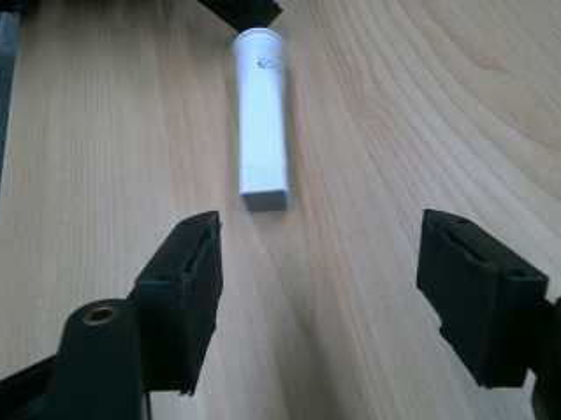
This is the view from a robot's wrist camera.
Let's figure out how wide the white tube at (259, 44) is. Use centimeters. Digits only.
1.8
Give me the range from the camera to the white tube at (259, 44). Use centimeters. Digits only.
18.0
